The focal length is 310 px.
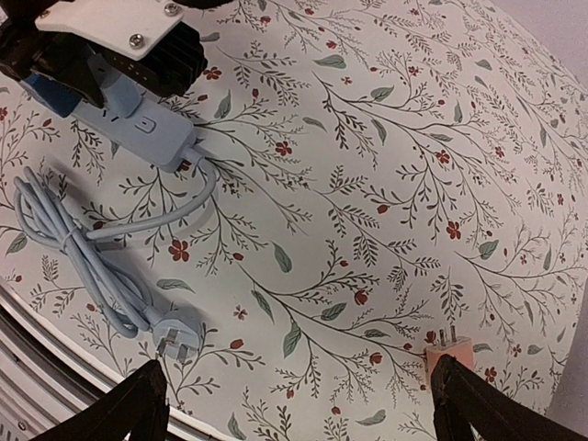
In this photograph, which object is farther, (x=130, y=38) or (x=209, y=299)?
(x=209, y=299)

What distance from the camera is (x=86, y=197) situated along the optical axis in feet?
0.769

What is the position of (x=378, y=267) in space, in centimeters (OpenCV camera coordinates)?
(7.1, 4.2, 26.1)

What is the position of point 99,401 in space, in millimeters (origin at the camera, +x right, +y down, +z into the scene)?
(-52, 49, 62)

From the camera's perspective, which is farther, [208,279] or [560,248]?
[560,248]

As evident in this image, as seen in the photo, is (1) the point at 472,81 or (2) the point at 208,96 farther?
(1) the point at 472,81

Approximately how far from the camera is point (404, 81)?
0.304 m

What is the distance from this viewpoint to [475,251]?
279mm

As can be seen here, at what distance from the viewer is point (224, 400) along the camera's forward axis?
0.222m

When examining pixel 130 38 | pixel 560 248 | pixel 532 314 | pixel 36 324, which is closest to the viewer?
pixel 130 38

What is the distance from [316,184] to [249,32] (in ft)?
0.592

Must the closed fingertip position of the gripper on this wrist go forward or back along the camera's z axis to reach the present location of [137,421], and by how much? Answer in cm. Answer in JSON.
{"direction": "back", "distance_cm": 2.1}

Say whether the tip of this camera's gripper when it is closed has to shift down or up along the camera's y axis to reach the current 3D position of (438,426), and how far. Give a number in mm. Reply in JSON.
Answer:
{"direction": "down", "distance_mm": 17}

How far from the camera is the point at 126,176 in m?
0.243

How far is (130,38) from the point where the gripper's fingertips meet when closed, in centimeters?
15.5

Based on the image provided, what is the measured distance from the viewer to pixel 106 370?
0.693 ft

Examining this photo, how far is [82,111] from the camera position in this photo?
220 millimetres

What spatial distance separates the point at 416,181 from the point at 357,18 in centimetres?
20.7

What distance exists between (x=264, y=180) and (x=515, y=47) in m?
0.461

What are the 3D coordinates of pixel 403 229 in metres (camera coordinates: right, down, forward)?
(0.097, 0.009, 0.271)

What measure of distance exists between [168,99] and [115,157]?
0.073 m

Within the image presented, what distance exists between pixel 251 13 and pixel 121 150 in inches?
7.99

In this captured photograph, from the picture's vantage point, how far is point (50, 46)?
0.375 feet

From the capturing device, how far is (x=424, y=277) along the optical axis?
26.5cm

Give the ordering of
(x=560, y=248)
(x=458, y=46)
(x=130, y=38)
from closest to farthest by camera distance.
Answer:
(x=130, y=38) < (x=560, y=248) < (x=458, y=46)

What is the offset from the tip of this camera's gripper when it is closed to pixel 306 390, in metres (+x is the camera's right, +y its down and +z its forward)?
(0.008, 0.090, 0.139)

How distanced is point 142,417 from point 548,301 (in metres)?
0.413
